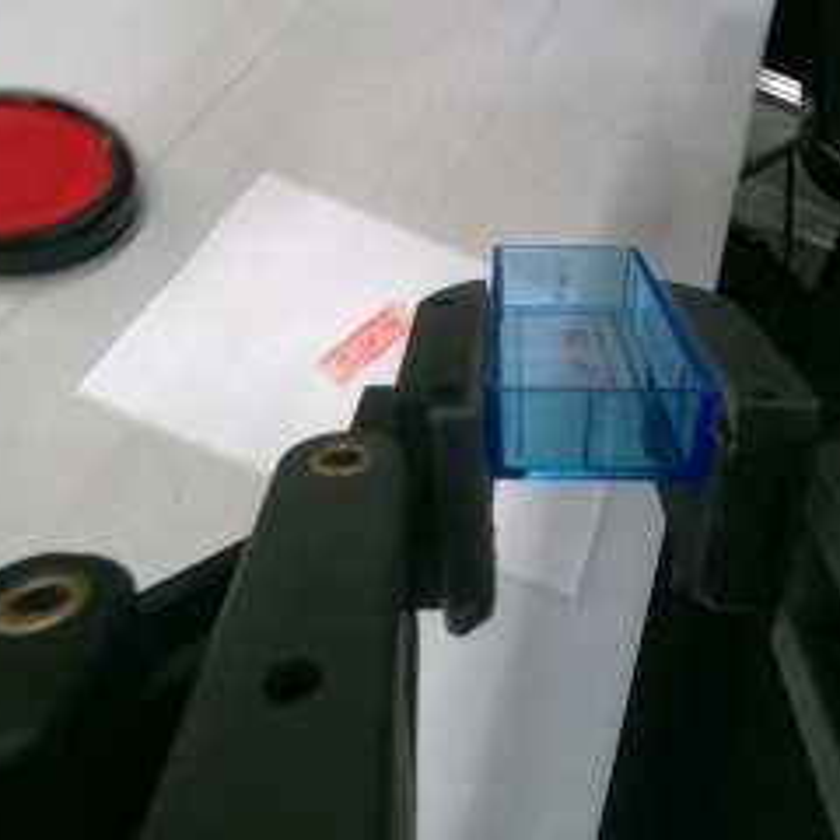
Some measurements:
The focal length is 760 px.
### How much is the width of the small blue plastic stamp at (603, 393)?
2.6 centimeters

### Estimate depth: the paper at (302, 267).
24.9 centimeters

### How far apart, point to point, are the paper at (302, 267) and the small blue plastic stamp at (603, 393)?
18.7 centimeters

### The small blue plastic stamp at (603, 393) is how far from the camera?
8.7 centimeters

